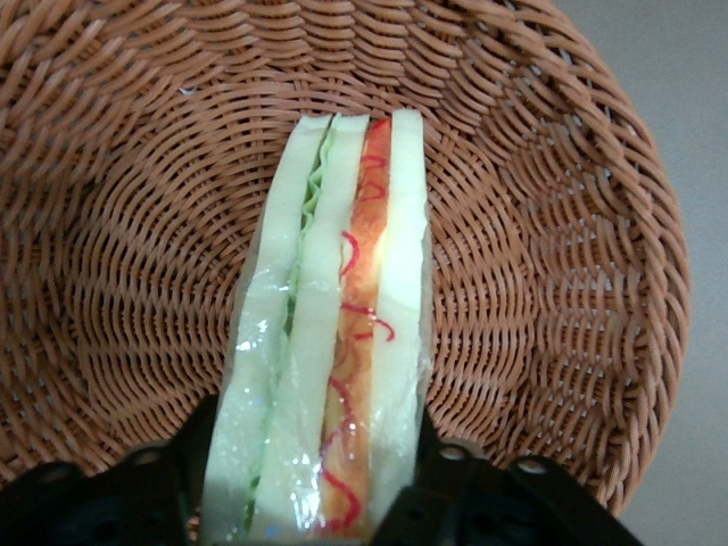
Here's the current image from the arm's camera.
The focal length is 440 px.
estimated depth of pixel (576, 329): 187 millimeters
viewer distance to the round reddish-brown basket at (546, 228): 186 millimeters
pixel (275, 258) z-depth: 130 millimeters
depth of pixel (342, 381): 115 millimeters
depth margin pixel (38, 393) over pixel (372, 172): 53 millimeters
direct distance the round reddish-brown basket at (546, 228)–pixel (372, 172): 86 millimeters
